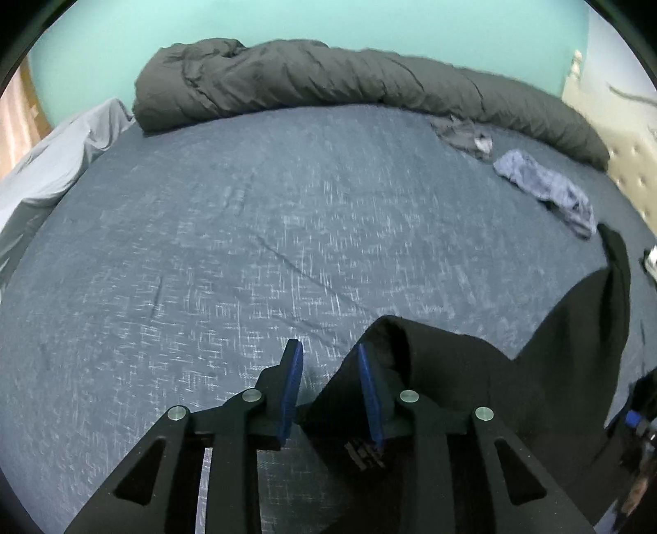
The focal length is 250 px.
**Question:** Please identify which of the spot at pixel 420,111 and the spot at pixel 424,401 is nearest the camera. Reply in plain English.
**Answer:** Weighing the spot at pixel 420,111 against the spot at pixel 424,401 for camera distance, the nearer is the spot at pixel 424,401.

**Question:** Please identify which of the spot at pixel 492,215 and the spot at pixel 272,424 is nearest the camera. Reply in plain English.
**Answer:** Weighing the spot at pixel 492,215 against the spot at pixel 272,424 for camera distance, the nearer is the spot at pixel 272,424.

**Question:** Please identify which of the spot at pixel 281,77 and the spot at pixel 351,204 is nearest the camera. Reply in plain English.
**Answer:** Weighing the spot at pixel 281,77 against the spot at pixel 351,204 for camera distance, the nearer is the spot at pixel 351,204.

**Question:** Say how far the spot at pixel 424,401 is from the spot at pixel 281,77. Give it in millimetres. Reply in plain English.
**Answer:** A straight line from the spot at pixel 424,401 to the spot at pixel 281,77 would be 634mm long.

